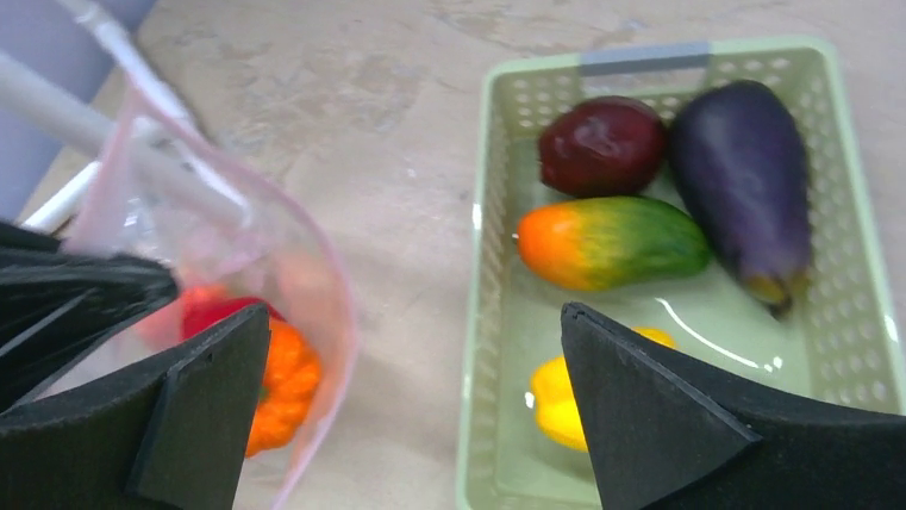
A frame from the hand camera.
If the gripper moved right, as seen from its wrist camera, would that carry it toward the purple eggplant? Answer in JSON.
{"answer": "yes"}
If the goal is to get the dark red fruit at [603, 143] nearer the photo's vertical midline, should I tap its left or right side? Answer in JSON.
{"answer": "right"}
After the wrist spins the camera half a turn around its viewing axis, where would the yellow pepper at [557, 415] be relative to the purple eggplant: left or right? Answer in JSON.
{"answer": "right"}
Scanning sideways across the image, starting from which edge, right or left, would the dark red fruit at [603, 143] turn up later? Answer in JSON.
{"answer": "left"}
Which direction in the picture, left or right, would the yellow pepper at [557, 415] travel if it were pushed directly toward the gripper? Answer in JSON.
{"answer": "left"}
